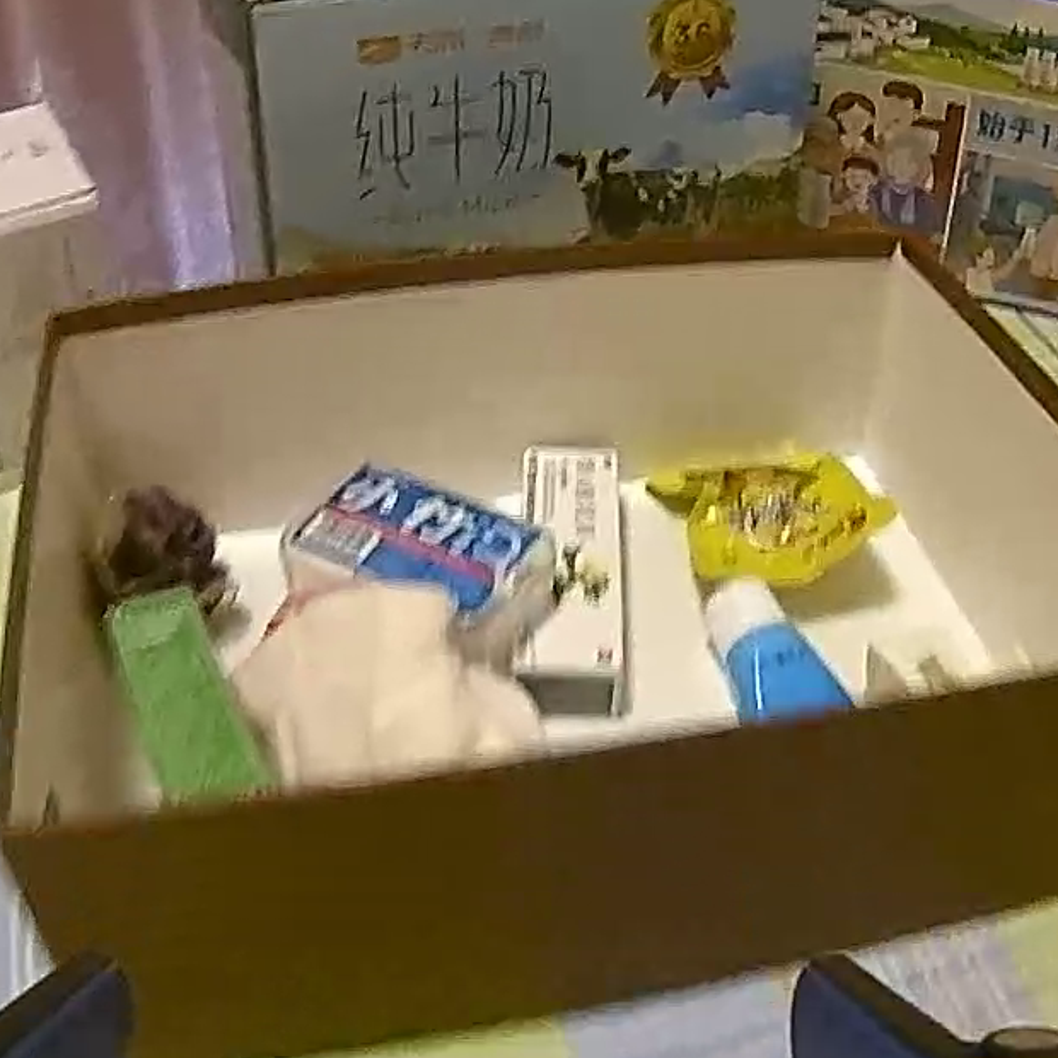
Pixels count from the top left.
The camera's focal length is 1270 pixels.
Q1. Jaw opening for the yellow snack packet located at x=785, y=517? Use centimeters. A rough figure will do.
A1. 8 centimeters.

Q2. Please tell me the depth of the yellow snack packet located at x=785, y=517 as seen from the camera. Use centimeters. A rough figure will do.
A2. 49 centimeters.

